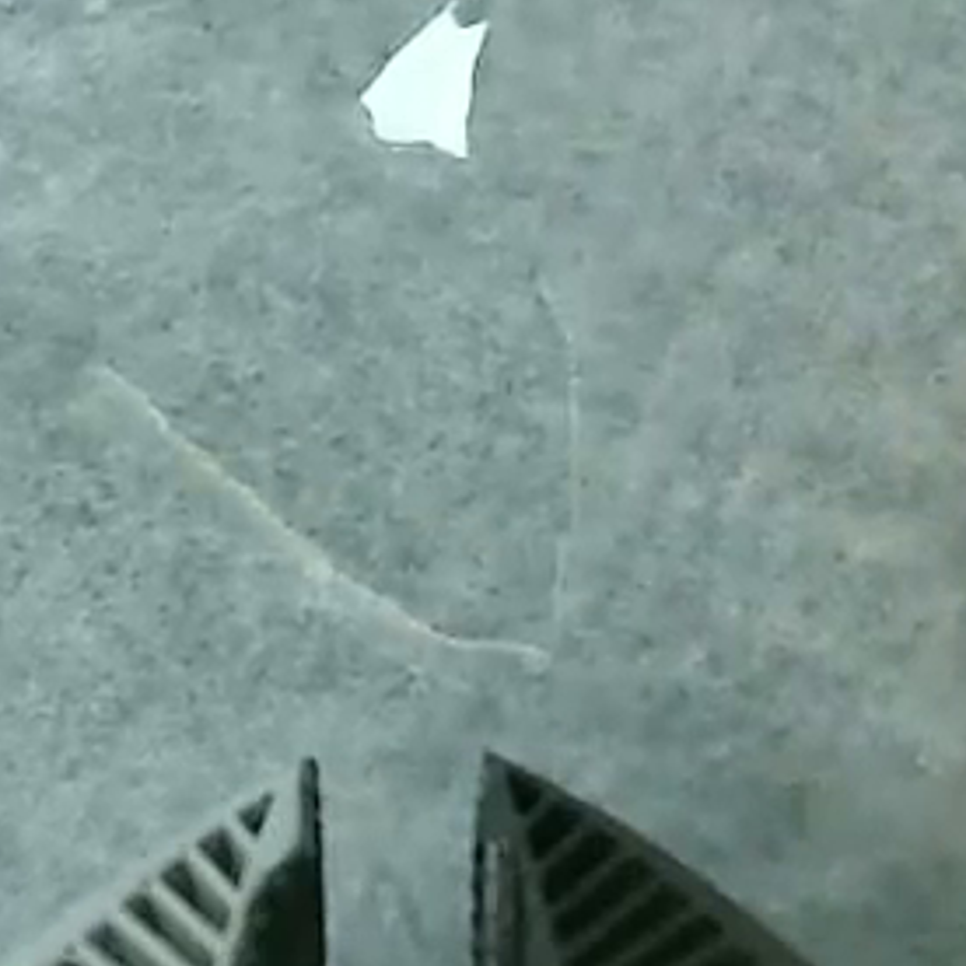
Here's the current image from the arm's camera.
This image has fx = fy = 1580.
the small white scrap at 425,78 depth (from camera) = 17.9 centimetres
width of the small white scrap at 425,78 = 1.1 centimetres
